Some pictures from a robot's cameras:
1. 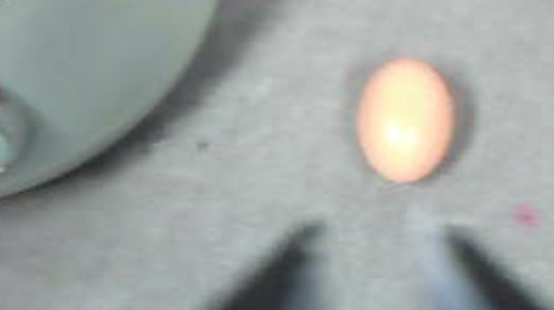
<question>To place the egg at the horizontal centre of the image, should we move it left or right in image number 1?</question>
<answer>Left.</answer>
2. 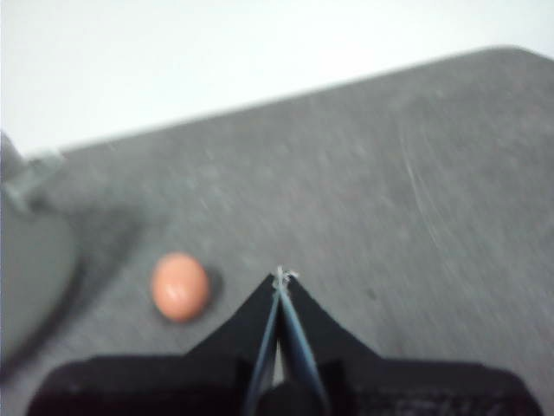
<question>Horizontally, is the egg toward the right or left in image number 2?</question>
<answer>Left.</answer>
